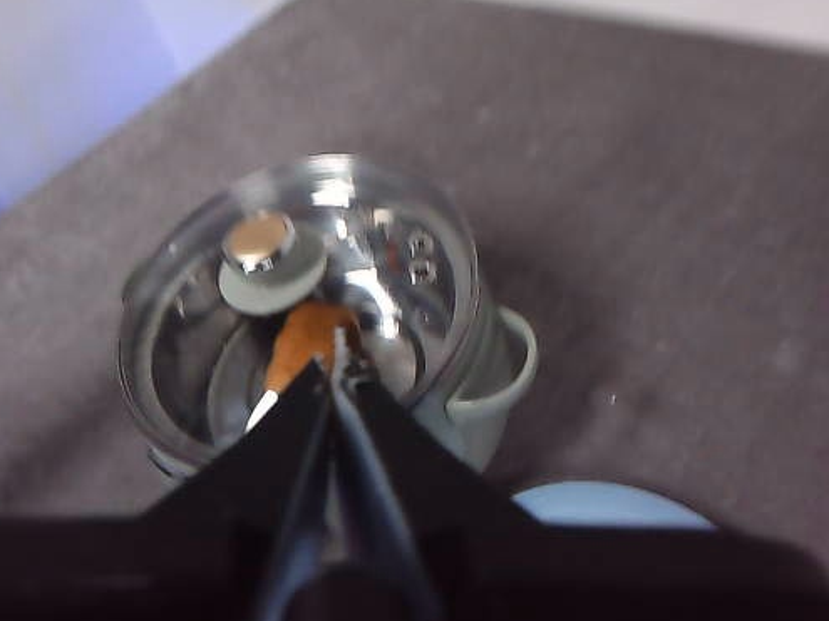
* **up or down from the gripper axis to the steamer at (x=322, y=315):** down
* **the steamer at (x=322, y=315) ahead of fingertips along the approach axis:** 13.4 inches
